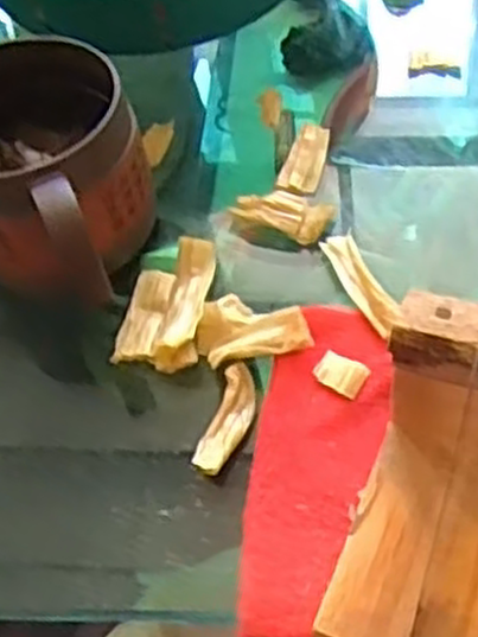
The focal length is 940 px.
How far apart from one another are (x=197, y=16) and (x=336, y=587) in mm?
337

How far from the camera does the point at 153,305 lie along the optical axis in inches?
17.29

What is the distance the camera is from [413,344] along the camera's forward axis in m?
0.318

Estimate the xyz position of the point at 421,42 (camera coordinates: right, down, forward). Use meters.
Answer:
(0.172, -0.260, 0.879)

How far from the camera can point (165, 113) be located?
41.92 inches

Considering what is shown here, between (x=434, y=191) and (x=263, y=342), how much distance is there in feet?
1.502

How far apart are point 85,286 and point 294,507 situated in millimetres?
137

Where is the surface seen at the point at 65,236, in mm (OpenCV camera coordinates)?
(-71, -34, 399)

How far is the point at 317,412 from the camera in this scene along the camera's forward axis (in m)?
0.390

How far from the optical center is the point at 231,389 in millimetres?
402

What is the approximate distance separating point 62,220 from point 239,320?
0.088m

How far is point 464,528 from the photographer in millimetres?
332

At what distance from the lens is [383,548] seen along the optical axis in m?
0.335

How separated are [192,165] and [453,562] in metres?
0.864

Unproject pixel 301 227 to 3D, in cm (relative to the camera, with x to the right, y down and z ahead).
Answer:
(3.1, -4.4, 45.7)

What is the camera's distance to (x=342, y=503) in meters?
0.364

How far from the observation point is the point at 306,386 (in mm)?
397
